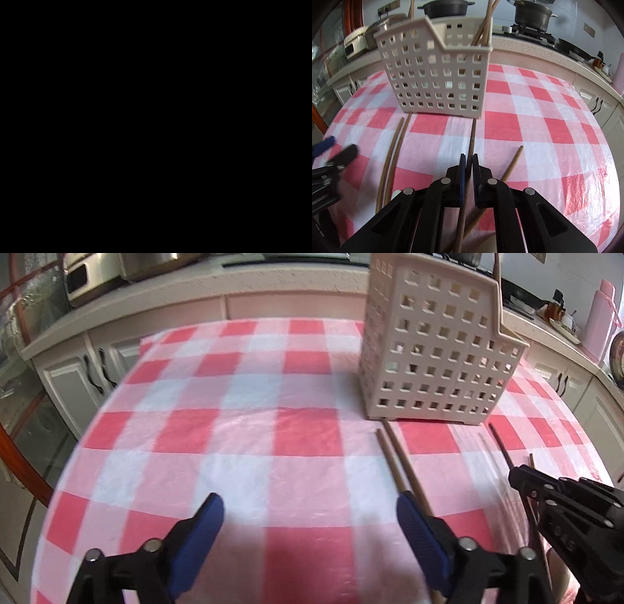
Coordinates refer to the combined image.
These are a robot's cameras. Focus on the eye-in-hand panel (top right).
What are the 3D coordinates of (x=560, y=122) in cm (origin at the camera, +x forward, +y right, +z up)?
(18.6, 17.8, 1.2)

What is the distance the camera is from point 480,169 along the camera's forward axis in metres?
0.091

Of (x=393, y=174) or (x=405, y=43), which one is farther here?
(x=393, y=174)

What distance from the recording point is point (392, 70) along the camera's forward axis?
129mm

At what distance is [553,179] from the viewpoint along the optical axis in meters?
0.120

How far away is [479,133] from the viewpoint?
16.8 centimetres

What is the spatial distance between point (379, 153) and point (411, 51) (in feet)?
0.487

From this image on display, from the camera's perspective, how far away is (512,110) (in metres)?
0.203

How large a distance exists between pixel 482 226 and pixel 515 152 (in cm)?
10.2

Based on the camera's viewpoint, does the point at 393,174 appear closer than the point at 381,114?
Yes

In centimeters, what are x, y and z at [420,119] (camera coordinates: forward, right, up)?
(18.6, -7.9, 1.5)

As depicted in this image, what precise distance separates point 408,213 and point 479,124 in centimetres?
15.2

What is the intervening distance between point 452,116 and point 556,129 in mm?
185

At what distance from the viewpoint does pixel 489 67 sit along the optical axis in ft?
1.072

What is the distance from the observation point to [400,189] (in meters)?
0.114

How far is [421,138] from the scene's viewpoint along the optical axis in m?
0.163

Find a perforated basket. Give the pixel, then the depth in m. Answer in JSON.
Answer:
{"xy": [436, 64], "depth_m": 0.121}

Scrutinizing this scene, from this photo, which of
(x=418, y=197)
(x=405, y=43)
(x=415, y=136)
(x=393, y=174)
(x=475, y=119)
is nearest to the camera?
(x=418, y=197)
